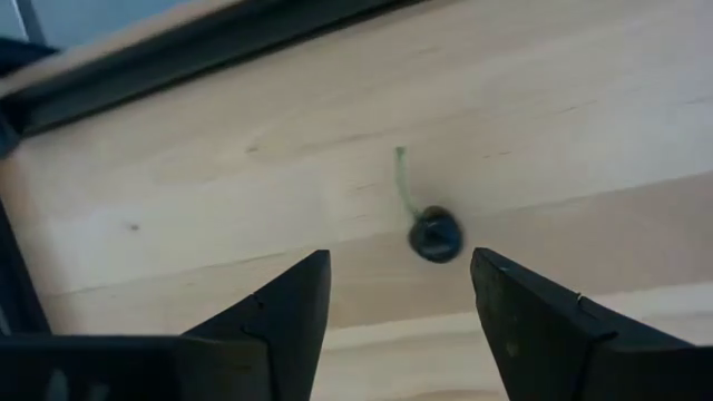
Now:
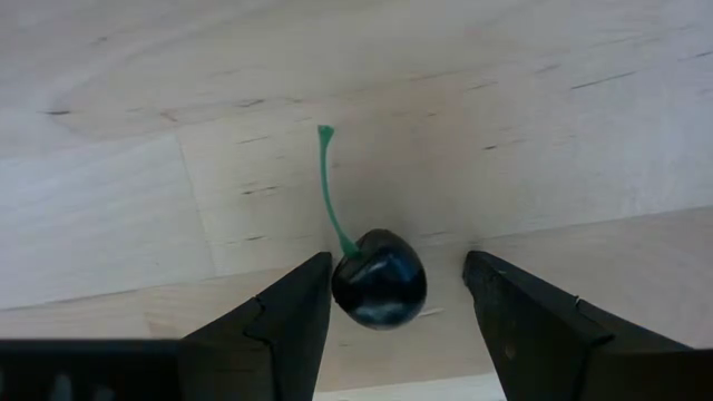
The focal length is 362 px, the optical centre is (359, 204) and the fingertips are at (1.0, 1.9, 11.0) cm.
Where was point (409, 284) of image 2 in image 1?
[453, 239]
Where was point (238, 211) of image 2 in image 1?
[349, 201]
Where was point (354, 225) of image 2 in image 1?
[422, 201]
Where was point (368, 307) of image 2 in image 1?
[428, 249]
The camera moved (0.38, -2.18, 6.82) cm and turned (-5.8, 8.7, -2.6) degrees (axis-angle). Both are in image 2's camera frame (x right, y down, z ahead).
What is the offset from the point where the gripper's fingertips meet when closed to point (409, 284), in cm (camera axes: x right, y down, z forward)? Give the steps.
Match in image 1: (453, 239)
Lens distortion: small
With the camera's turn undone = (453, 239) rotated by (5.8, -8.7, 2.6) degrees = (395, 205)
Parallax in y = 205 - 284 = -79 px
Pixels from centre = 205 - 204 = 1 px
Depth = (focal length * move down - pixels from centre * move ahead) / parallax = (362 * (-2.18) - 1 * 6.82) / (-79) = (-789.16 - 6.82) / (-79) = -795.98 / (-79) = 10.1 cm
Right of the camera = (x - centre x) * depth / focal length = (409 - 359) * 10.1 / 362 = 1.4 cm
Down from the camera = (y - centre y) * depth / focal length = (284 - 204) * 10.1 / 362 = 2.2 cm
Offset = (right, down, depth) - fingertips = (1.4, 2.2, 10.1) - (1.0, 1.9, 11.0) = (0.4, 0.3, -0.9) cm
Between the fingers? yes
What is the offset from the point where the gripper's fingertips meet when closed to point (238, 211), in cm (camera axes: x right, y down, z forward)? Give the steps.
Match in image 1: (349, 201)
Lens distortion: small
With the camera's turn undone = (349, 201) rotated by (5.8, -8.7, 2.6) degrees = (294, 162)
Parallax in x = 294 - 238 = 56 px
Pixels from centre = 294 - 359 = -65 px
Depth = (focal length * move right - pixels from centre * move ahead) / parallax = (362 * 0.38 - (-65) * 6.82) / 56 = (137.56 - (-443.3)) / 56 = 580.86 / 56 = 10.4 cm
Right of the camera = (x - centre x) * depth / focal length = (238 - 359) * 10.4 / 362 = -3.5 cm
Down from the camera = (y - centre y) * depth / focal length = (211 - 204) * 10.4 / 362 = 0.2 cm
Offset = (right, down, depth) - fingertips = (-3.5, 0.2, 10.4) - (1.0, 1.9, 11.0) = (-4.5, -1.7, -0.6) cm
Between the fingers? no
